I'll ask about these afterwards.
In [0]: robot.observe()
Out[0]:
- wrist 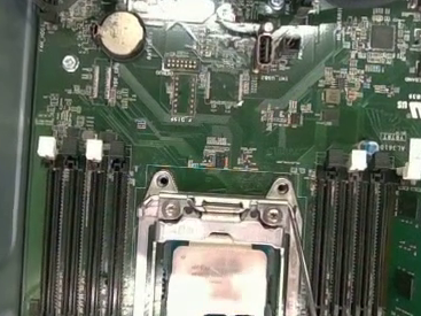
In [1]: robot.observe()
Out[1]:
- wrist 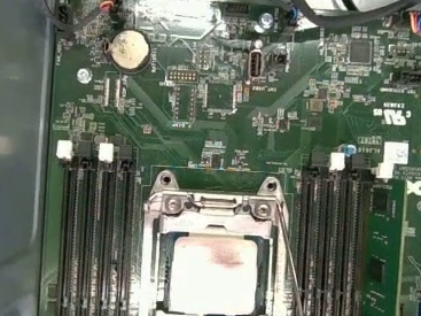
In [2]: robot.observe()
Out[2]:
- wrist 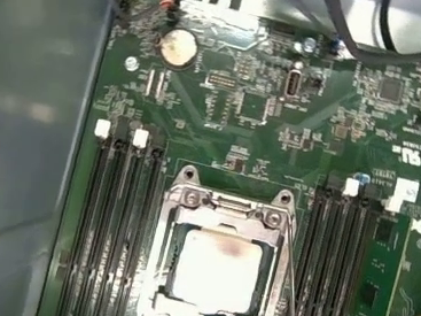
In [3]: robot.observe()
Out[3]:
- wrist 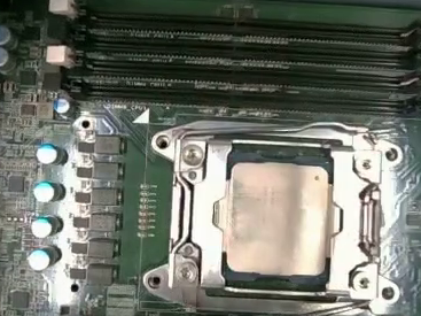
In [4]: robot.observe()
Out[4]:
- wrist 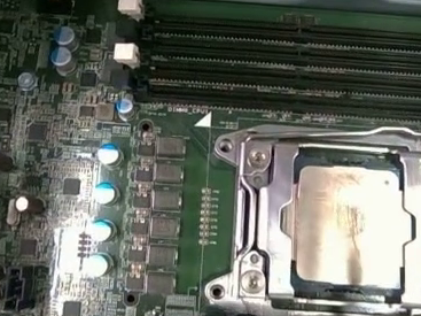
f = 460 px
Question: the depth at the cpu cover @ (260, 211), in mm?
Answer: approx. 172 mm

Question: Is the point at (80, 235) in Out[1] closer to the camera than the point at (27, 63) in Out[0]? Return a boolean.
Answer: false

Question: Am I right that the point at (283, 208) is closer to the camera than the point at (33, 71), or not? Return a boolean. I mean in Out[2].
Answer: false

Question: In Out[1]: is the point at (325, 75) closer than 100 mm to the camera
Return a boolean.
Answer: false

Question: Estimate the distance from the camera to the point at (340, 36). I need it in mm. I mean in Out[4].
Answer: approx. 189 mm

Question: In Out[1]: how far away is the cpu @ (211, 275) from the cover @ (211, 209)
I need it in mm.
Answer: approx. 33 mm

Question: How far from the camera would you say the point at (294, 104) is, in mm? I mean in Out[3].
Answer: approx. 188 mm

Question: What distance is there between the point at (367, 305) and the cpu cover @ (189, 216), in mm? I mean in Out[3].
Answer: approx. 80 mm

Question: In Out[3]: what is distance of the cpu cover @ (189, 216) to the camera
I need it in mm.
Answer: approx. 180 mm

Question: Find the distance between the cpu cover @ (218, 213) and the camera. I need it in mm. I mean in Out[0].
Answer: approx. 207 mm

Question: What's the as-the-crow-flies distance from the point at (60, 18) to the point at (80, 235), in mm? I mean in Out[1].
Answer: approx. 112 mm

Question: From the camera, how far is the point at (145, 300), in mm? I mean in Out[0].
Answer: approx. 209 mm

